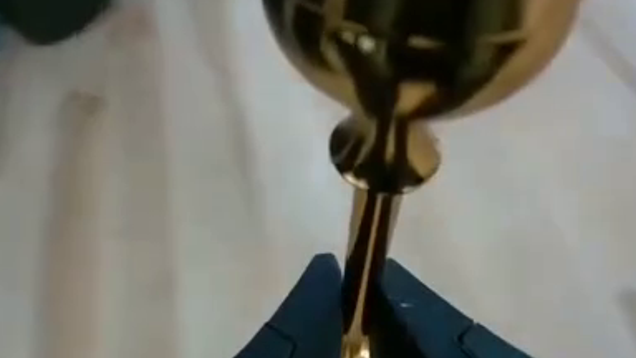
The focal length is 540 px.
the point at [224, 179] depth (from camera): 28.7 centimeters
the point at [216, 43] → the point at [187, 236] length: 14.2 centimeters
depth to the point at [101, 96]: 35.2 centimeters
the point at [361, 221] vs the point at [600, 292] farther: the point at [600, 292]
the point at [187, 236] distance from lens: 27.2 centimeters
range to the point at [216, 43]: 35.2 centimeters
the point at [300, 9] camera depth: 7.0 centimeters
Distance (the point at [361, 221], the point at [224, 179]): 20.9 centimeters
